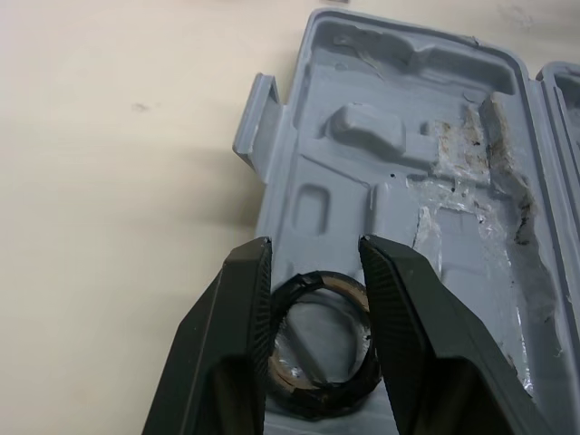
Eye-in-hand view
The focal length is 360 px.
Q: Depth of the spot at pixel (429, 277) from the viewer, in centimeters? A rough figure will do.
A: 7 centimeters
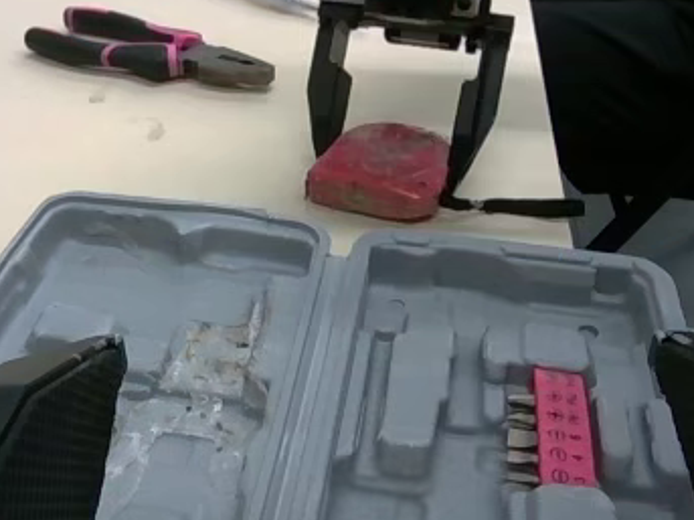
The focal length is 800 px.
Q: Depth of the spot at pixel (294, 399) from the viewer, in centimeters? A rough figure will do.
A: 25 centimeters
